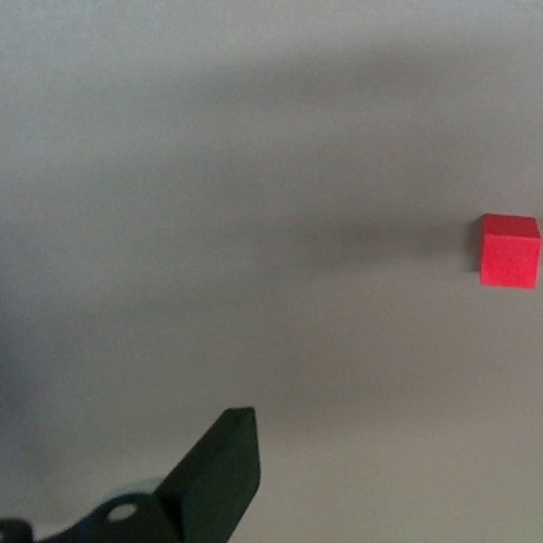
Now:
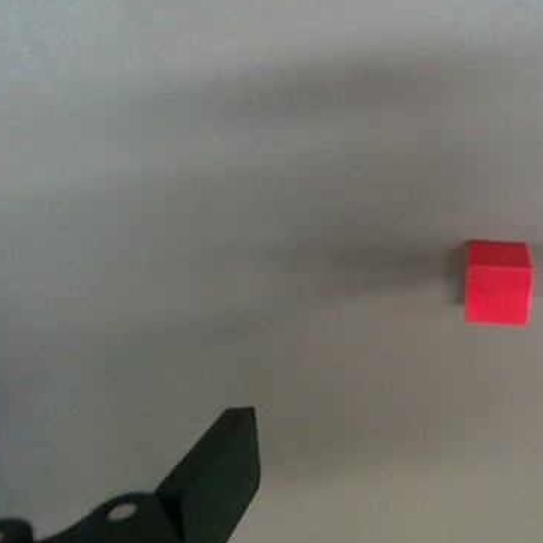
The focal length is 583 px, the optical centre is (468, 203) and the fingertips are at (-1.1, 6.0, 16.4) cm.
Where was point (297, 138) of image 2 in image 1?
[328, 119]
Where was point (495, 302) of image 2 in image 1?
[507, 269]
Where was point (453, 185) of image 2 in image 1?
[470, 164]
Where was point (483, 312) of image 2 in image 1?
[496, 278]
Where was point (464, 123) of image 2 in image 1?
[481, 109]
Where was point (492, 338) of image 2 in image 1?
[503, 301]
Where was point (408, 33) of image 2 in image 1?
[436, 29]
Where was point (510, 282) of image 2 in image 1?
[521, 252]
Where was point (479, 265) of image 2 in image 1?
[493, 237]
